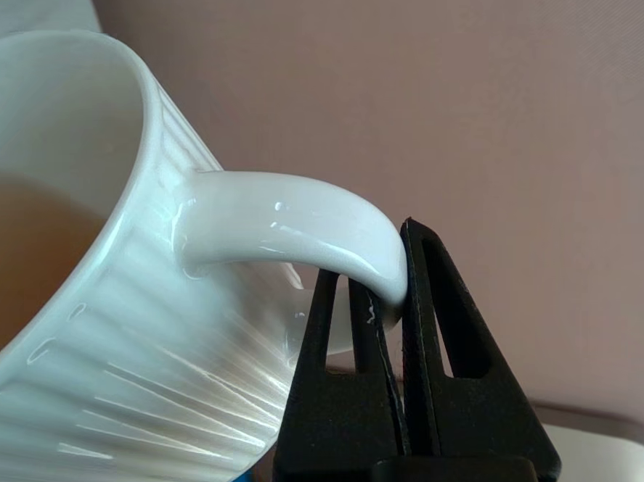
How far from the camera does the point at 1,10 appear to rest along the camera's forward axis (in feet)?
0.739

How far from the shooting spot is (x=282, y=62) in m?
0.286

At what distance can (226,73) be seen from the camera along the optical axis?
0.308 m

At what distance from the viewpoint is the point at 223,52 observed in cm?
29.9

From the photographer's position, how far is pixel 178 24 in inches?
11.73
